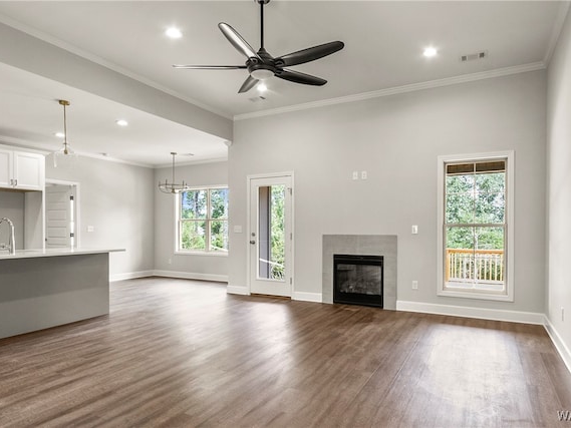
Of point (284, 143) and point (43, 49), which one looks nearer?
point (43, 49)

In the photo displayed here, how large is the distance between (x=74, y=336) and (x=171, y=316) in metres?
1.20

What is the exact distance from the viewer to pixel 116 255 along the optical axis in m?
8.61

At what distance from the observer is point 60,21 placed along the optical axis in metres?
3.52

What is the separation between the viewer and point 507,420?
230 cm

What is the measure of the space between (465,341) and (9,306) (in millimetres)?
4961

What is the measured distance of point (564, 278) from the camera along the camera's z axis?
3431 millimetres

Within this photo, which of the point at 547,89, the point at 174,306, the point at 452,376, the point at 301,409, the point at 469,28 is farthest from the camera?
the point at 174,306

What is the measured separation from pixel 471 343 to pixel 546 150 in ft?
8.29

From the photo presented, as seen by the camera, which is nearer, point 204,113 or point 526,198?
point 526,198

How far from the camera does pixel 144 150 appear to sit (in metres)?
7.72

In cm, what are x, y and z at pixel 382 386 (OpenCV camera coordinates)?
(73, 129, 276)

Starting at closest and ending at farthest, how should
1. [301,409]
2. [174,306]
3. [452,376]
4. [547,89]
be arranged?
[301,409] < [452,376] < [547,89] < [174,306]

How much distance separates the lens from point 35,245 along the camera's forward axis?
6935 mm

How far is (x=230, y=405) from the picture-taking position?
8.11 feet

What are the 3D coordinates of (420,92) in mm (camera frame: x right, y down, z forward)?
(1910, -1713, 5225)

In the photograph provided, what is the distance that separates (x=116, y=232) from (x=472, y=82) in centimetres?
781

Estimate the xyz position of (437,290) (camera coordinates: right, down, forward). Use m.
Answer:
(2.06, 1.04, 5.04)

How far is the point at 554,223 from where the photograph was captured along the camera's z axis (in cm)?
395

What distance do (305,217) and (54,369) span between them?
3922 mm

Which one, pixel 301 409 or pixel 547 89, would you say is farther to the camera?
pixel 547 89

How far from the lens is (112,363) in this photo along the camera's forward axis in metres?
3.26

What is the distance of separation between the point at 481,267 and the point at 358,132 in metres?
2.95
